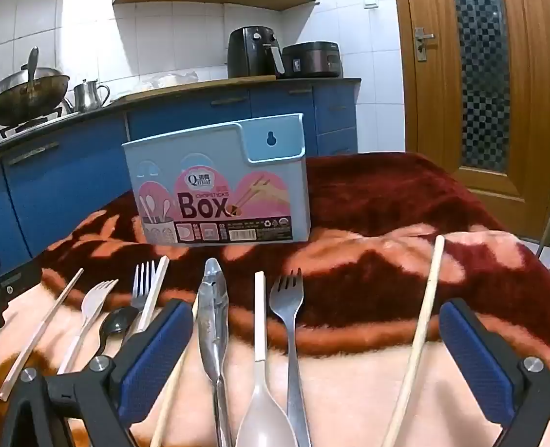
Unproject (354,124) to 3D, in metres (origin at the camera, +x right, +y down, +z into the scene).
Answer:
(0.438, -0.556, 1.565)

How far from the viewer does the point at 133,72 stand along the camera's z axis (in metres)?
1.110

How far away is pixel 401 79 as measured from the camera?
1305 mm

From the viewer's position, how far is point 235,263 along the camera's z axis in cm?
25.2

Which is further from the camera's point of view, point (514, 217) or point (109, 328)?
point (514, 217)

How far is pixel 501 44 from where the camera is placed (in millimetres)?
873

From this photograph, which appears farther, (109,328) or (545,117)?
(545,117)

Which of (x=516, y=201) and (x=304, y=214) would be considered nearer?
(x=304, y=214)

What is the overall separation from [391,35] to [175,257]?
1534 millimetres

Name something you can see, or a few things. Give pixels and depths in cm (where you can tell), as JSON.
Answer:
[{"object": "wooden door", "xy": [474, 42], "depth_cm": 96.0}, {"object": "beige spoon", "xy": [264, 427], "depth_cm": 11.2}, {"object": "metal fork", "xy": [290, 315], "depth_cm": 17.8}, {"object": "wooden chopstick", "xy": [416, 344]}, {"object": "steel knife", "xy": [212, 325], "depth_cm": 17.6}]

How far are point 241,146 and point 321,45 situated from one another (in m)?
1.366

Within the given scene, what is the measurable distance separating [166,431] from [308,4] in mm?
1956

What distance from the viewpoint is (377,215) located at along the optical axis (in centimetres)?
31.2

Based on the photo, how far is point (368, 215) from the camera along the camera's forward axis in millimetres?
316

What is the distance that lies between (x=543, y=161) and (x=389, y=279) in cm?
138.7

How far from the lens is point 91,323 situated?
0.195 meters

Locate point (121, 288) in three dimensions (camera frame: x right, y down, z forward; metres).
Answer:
(-0.139, 0.058, 0.238)

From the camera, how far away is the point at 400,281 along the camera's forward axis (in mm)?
195
